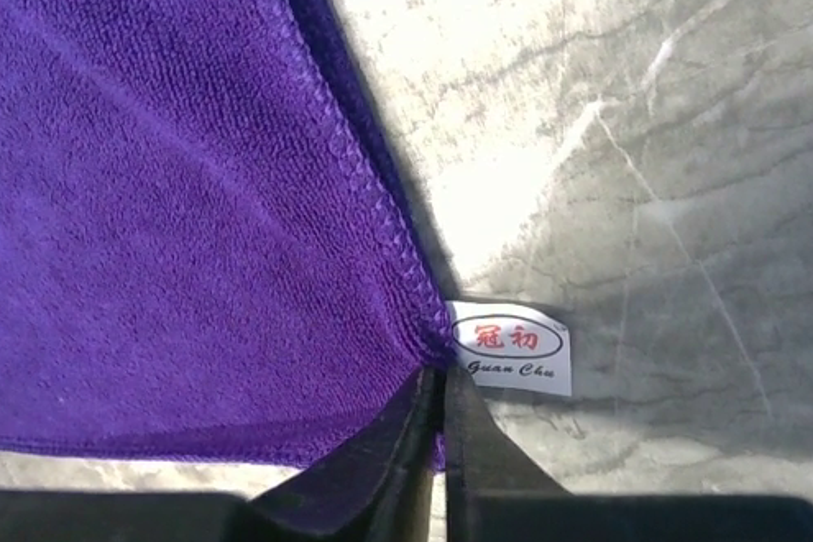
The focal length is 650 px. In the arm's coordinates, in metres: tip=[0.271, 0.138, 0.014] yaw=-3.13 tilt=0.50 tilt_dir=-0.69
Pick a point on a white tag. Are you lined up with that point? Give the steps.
White tag: pixel (511, 347)
Going straight down, the gripper lands at: (441, 384)
Gap right in the image ≈ 0.015 m
Gap up in the image ≈ 0.012 m
Image right, in the arm's axes = (cos(yaw), sin(yaw)) = (cos(-3.13), sin(-3.13)) = (-1.000, -0.012)
Image up, in the arm's axes = (-sin(yaw), cos(yaw)) = (0.012, -1.000)
Move = gap right * image right + gap up * image up = 0.015 * (-1.000, -0.012) + 0.012 * (0.012, -1.000) = (-0.015, -0.012) m
Goal = tip + move = (0.271, 0.138) + (-0.015, -0.012) = (0.256, 0.126) m
Distance to move = sqrt((-0.015)^2 + (-0.012)^2) = 0.019 m
Lined up (within 0.02 m)? 0.019 < 0.02, so yes
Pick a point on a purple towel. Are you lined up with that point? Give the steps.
Purple towel: pixel (176, 270)
Going straight down, the gripper lands at: (441, 384)
Gap right in the image ≈ -0.074 m
Gap up in the image ≈ 0.015 m
Image right, in the arm's axes = (cos(yaw), sin(yaw)) = (cos(-3.13), sin(-3.13)) = (-1.000, -0.012)
Image up, in the arm's axes = (-sin(yaw), cos(yaw)) = (0.012, -1.000)
Move = gap right * image right + gap up * image up = -0.074 * (-1.000, -0.012) + 0.015 * (0.012, -1.000) = (0.074, -0.014) m
Goal = tip + move = (0.271, 0.138) + (0.074, -0.014) = (0.345, 0.124) m
Distance to move = sqrt(0.074^2 + (-0.014)^2) = 0.075 m
Lined up (within 0.02 m)? 0.075 >= 0.02, so no
